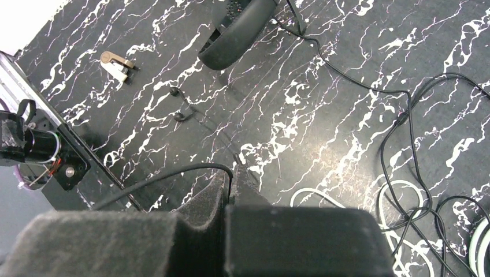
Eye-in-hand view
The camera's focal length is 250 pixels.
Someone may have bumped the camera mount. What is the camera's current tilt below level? 74°
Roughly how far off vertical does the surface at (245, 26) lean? 49°
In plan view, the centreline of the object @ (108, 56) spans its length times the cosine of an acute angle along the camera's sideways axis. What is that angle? 11°
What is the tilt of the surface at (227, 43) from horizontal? 52°
